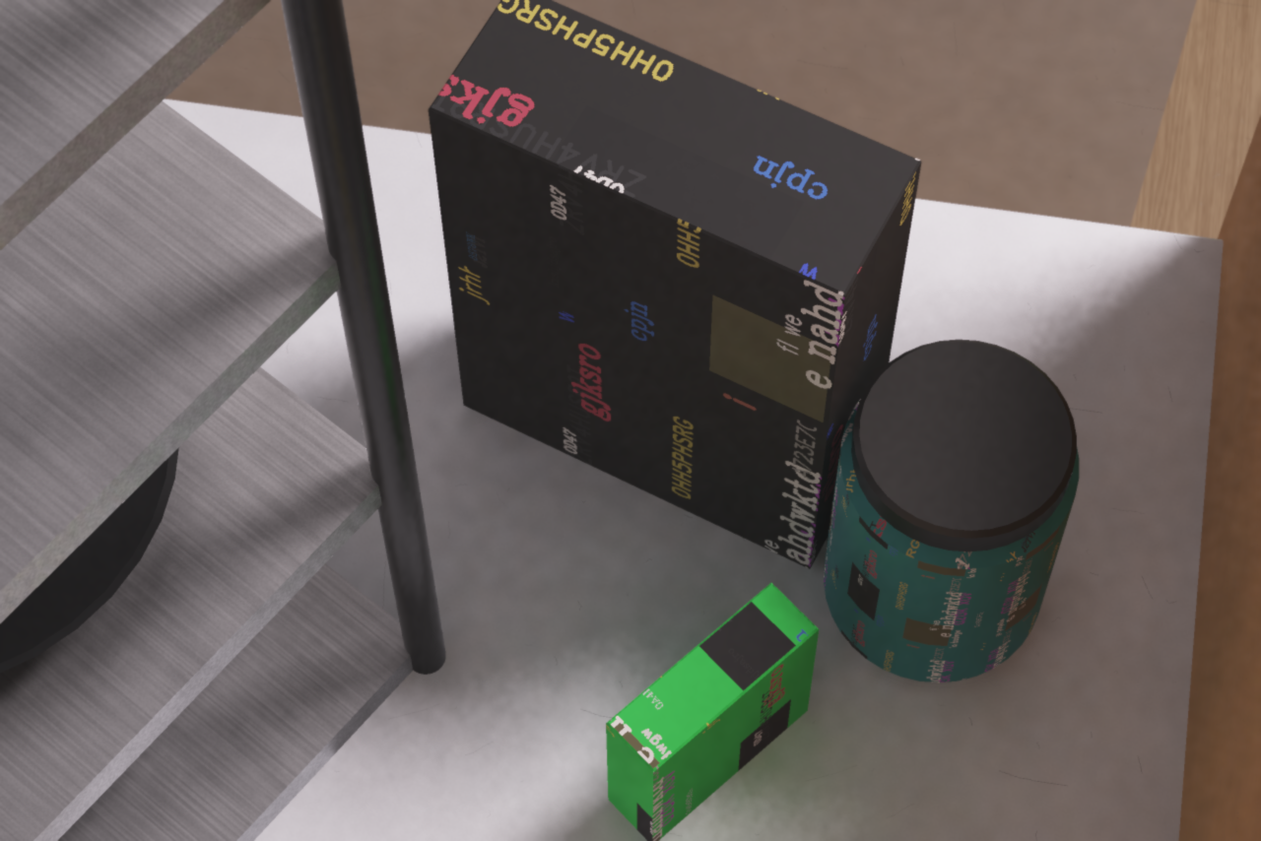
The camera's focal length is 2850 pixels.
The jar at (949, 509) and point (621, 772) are 0.154m apart.
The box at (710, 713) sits 0.991m from the camera.
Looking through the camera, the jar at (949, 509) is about 0.971m away.
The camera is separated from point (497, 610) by 1.096m.
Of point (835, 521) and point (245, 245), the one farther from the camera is point (835, 521).
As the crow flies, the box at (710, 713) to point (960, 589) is 0.098m.
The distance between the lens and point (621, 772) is 1.018m.
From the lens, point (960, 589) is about 0.998m away.
